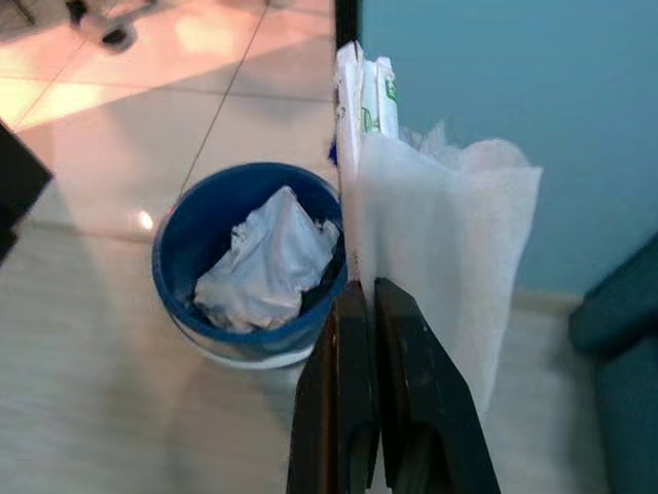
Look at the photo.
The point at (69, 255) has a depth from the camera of 90.7cm.
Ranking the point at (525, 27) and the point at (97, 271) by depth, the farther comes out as the point at (97, 271).
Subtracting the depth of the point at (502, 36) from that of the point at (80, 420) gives 45.2cm.
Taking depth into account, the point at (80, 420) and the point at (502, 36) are 90.8cm apart.
